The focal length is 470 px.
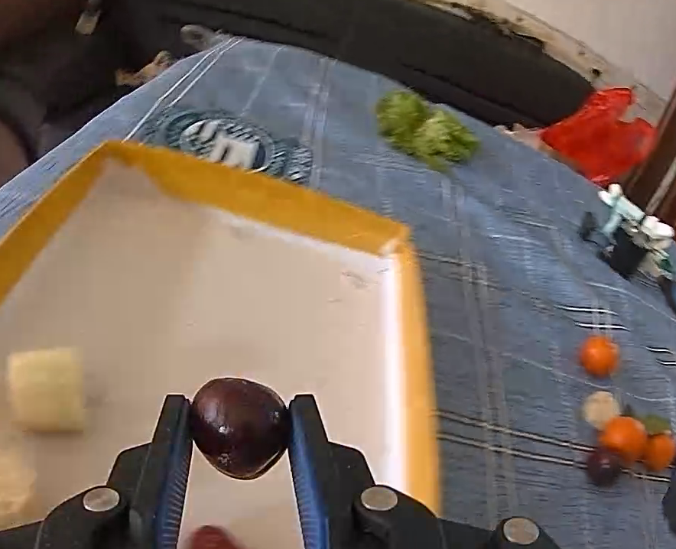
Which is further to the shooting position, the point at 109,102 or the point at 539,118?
the point at 539,118

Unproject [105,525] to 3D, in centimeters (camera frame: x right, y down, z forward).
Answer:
(-3.6, 4.2, 6.2)

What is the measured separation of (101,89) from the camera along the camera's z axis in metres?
1.18

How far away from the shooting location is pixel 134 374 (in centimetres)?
21.3

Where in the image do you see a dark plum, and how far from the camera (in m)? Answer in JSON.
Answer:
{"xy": [241, 427], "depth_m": 0.101}

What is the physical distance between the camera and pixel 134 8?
129.5 centimetres

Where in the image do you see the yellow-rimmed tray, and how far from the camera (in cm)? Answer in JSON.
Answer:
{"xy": [419, 307], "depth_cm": 26.8}

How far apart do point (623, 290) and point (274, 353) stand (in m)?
0.43

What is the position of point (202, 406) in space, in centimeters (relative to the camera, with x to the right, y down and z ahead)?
(-3.1, 3.1, 10.4)

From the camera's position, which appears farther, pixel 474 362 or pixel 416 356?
pixel 474 362

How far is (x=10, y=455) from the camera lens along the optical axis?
0.434 ft

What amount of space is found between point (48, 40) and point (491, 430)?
1460 millimetres

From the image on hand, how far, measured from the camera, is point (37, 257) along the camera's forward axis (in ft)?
0.76

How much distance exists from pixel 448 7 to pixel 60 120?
134.9 cm

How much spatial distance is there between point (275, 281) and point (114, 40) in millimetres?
1409

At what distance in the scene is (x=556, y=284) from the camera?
0.43 meters

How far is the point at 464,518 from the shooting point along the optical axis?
0.733ft

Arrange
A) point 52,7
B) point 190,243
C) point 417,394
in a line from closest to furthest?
point 417,394
point 190,243
point 52,7

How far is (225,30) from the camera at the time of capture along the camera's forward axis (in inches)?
53.87
